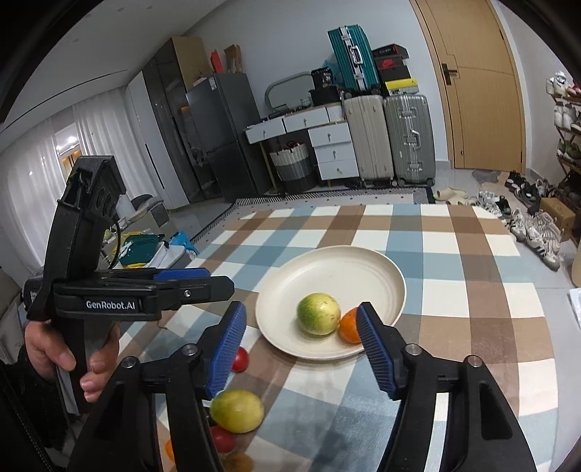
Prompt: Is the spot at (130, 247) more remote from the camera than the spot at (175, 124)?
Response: No.

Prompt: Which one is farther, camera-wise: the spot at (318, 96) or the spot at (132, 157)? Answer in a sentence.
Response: I think the spot at (132, 157).

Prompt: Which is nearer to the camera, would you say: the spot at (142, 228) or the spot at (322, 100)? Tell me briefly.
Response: Should be the spot at (142, 228).

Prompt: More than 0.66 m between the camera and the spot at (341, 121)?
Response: Yes.

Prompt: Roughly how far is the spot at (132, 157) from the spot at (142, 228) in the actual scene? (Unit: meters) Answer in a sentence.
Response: It's about 2.55 m.

